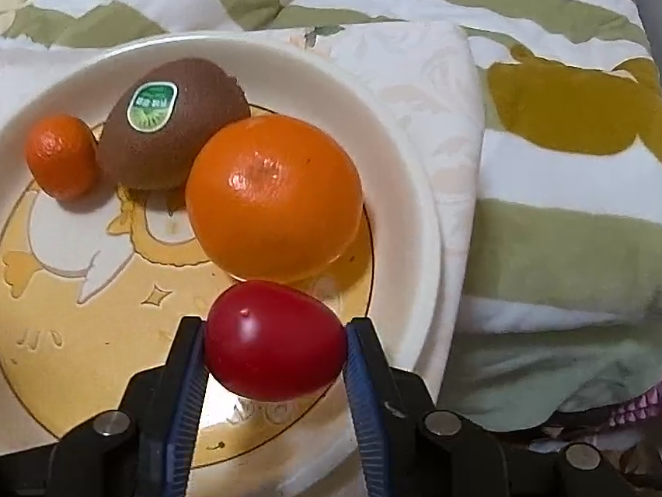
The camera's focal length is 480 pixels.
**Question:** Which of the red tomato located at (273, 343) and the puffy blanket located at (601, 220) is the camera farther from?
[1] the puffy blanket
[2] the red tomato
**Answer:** [1]

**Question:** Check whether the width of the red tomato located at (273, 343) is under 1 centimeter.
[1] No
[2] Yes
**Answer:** [1]

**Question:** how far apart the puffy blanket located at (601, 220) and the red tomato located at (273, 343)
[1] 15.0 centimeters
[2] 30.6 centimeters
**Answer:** [2]

